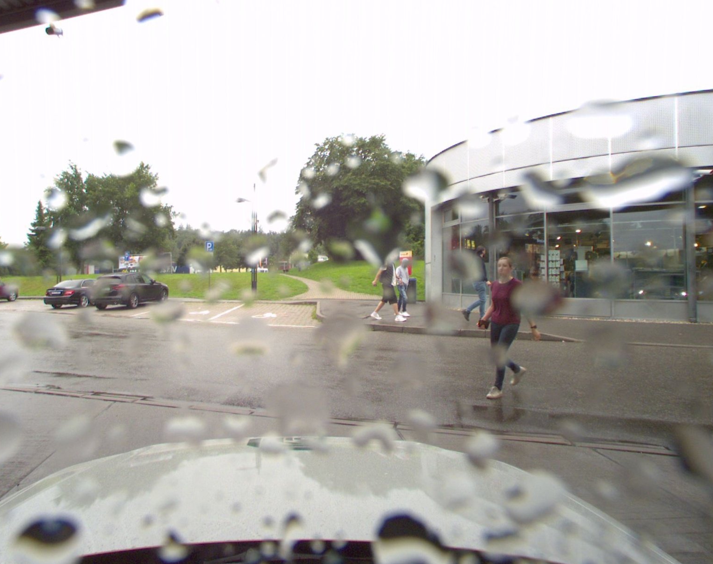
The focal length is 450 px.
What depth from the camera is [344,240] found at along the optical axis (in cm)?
4483

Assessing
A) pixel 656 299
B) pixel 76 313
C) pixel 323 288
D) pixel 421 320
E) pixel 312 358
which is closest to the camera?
pixel 312 358

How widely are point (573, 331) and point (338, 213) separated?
36125mm

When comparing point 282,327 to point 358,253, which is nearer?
point 282,327

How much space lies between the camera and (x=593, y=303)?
1317cm

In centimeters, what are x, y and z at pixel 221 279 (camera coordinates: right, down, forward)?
(-907, -12, 2869)

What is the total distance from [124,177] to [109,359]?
4954 cm

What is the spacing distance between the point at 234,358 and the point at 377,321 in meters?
5.50

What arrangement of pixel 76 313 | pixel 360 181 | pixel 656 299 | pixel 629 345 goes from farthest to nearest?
pixel 360 181
pixel 76 313
pixel 656 299
pixel 629 345

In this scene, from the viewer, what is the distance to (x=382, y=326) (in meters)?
11.4

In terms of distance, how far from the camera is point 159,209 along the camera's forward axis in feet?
160

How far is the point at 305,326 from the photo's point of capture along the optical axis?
12321 millimetres

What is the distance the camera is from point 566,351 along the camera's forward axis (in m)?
8.96

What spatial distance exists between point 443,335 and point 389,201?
36913mm

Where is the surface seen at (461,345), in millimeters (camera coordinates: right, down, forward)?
(1938, 1204, 9327)

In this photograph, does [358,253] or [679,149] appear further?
[358,253]

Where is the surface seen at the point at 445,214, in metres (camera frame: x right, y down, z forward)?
(3.16, -2.52, 17.66)

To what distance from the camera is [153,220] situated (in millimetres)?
51829

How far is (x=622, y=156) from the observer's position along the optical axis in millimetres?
12486

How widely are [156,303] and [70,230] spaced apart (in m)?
33.7

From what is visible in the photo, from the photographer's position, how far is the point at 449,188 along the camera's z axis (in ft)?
52.7

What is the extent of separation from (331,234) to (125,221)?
23022 mm

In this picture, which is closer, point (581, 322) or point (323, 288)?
point (581, 322)
